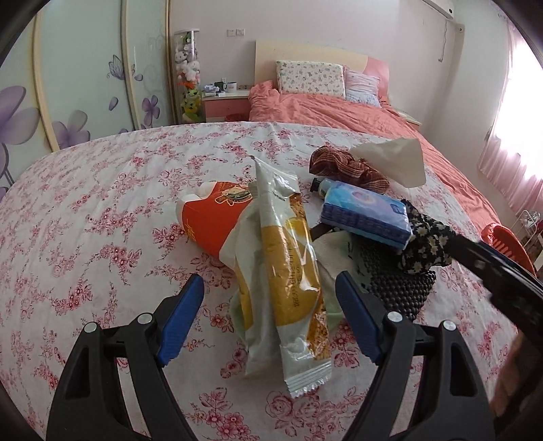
Is the floral tabletop located at [102, 204] farther from the camera than the spot at pixel [112, 156], or is it the other way around?

the spot at pixel [112, 156]

Is the spot at pixel [195, 119] farther from the camera than the spot at pixel [289, 161], or is it the other way around?

the spot at pixel [195, 119]

Is the spot at pixel [364, 336] farther from the camera than the spot at pixel [271, 315], or is it the other way around?

the spot at pixel [271, 315]

